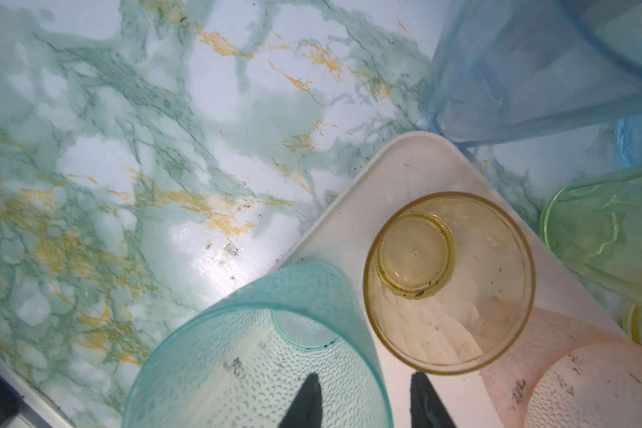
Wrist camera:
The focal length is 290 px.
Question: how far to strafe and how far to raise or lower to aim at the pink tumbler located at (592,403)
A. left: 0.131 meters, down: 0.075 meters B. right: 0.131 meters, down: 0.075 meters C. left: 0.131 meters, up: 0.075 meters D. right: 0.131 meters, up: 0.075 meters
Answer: B.

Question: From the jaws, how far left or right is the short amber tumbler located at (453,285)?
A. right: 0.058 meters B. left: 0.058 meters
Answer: A.

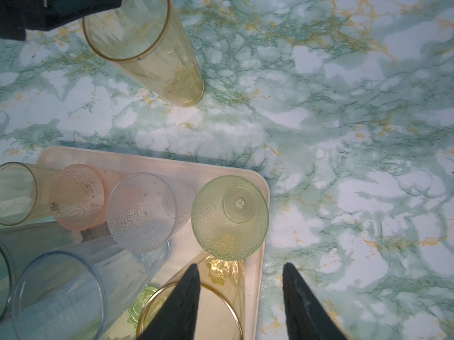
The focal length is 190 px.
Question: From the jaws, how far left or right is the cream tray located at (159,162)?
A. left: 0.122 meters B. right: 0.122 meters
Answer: A.

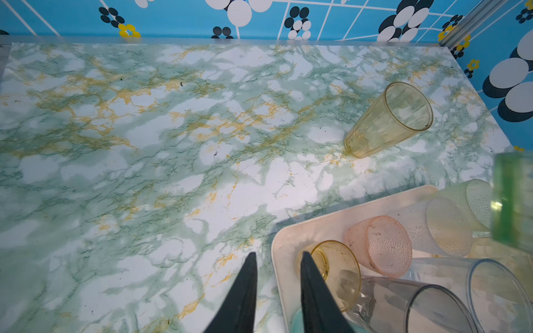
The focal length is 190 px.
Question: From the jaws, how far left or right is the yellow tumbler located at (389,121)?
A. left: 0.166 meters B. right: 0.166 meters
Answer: B.

